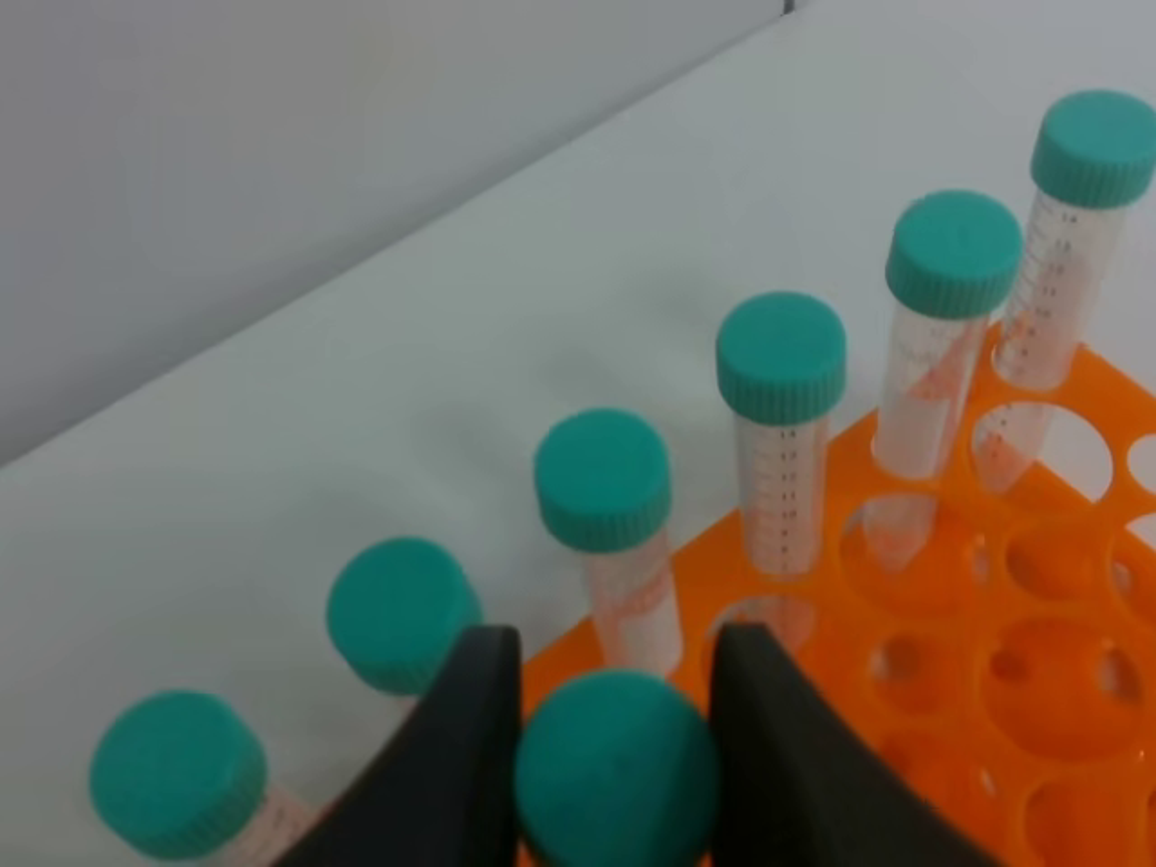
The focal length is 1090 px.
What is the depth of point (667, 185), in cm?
37.4
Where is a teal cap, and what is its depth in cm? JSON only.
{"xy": [616, 772], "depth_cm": 10.4}
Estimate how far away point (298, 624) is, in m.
0.288
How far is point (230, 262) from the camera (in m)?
0.351
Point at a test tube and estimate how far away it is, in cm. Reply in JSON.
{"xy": [781, 347], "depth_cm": 17.3}
